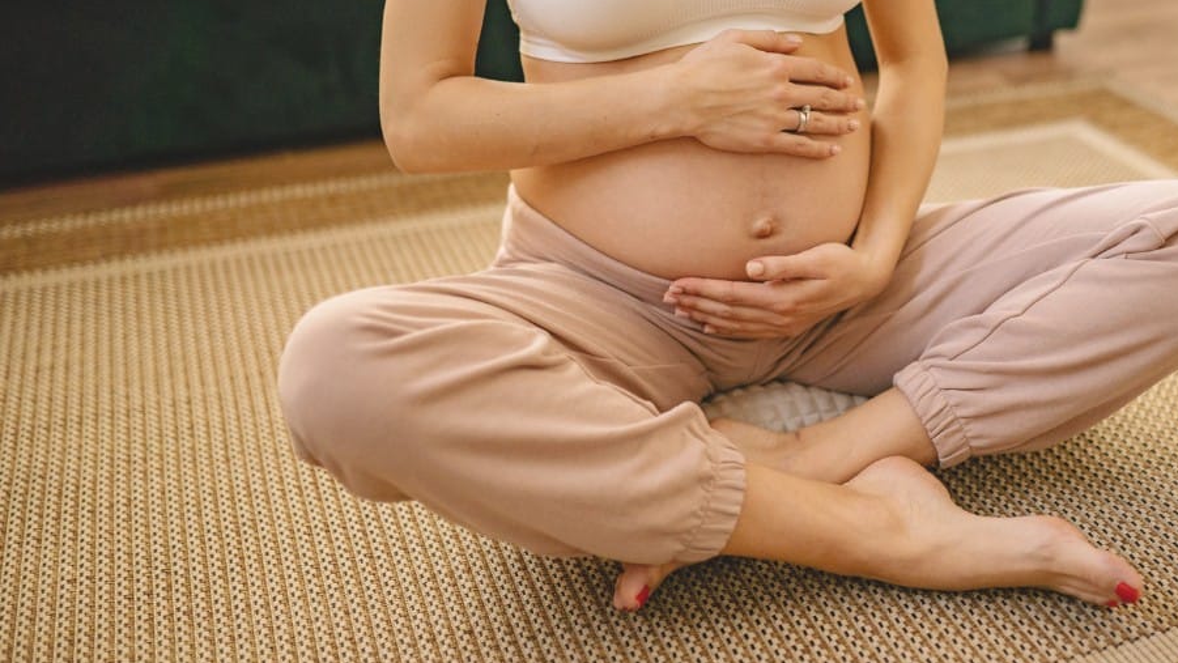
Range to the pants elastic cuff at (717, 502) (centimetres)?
134.1
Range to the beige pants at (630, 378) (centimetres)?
143.7
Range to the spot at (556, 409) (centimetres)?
131.4
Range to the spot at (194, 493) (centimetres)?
156.6
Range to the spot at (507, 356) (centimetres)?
131.8
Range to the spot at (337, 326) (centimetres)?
129.2
